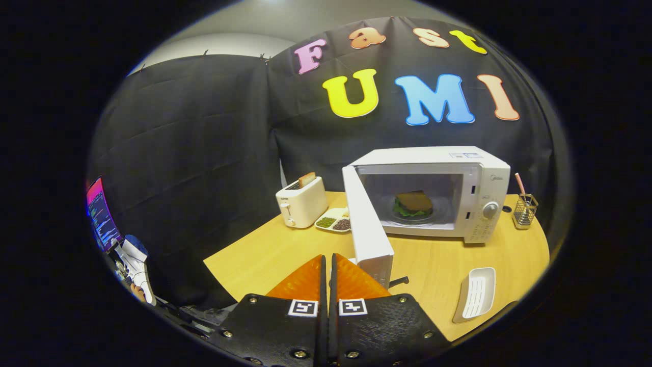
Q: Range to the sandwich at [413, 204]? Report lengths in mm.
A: 487 mm
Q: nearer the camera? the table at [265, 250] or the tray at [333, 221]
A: the table
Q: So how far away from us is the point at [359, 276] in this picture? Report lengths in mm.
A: 101 mm
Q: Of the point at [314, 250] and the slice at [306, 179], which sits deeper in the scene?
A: the slice at [306, 179]
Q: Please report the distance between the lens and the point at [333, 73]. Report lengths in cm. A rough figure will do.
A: 73 cm
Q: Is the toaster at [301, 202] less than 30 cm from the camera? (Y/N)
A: N
